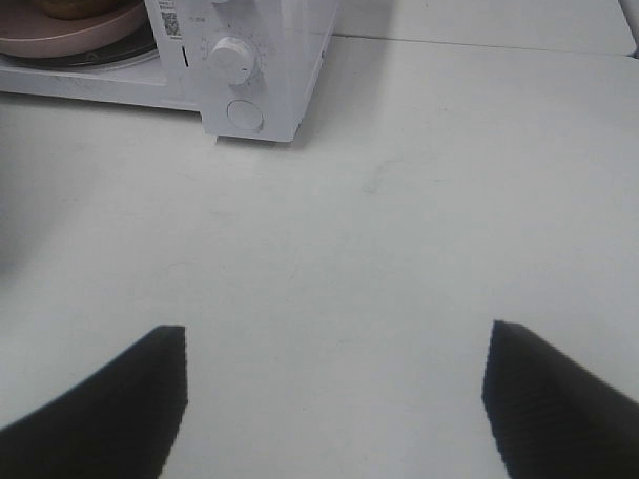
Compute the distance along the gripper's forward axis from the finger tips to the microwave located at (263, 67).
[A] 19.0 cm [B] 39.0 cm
[B]
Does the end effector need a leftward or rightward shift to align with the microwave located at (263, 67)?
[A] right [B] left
[B]
